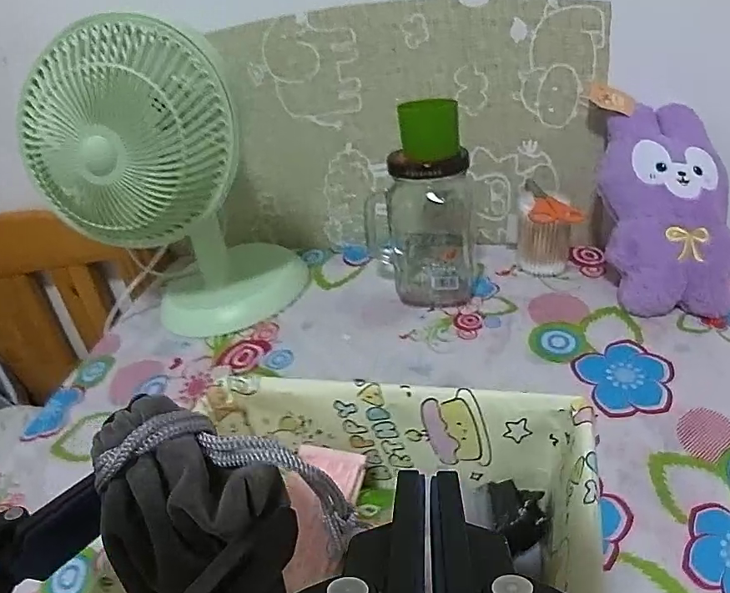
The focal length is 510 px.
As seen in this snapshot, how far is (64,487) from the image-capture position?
34.5cm

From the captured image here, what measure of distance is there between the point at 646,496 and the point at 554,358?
149 mm

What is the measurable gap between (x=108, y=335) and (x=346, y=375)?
30.6 centimetres

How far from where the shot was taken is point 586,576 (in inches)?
5.74

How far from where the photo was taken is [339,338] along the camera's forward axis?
18.32 inches

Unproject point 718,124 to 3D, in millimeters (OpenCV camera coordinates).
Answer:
(379, -205, 447)

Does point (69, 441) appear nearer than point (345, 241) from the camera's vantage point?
Yes

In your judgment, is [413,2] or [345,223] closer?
[413,2]

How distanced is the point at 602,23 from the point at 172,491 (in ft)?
1.772

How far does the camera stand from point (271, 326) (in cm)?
49.7

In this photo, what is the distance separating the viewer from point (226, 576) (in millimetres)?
98

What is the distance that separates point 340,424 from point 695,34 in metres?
0.516

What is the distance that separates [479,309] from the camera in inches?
18.52

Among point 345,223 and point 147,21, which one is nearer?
point 147,21

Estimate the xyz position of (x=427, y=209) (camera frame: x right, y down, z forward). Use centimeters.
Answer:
(5.3, -7.5, 43.6)

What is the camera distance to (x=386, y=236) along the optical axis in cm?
62.1

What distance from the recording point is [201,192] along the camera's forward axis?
408 mm

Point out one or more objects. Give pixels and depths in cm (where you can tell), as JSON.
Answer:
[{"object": "grey pouch", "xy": [185, 505], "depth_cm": 11.5}, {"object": "pink flat pack", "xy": [331, 471]}, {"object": "floral worktop", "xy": [719, 388], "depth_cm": 33.0}, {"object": "cord", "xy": [247, 451]}, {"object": "box", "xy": [581, 454], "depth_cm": 19.2}]
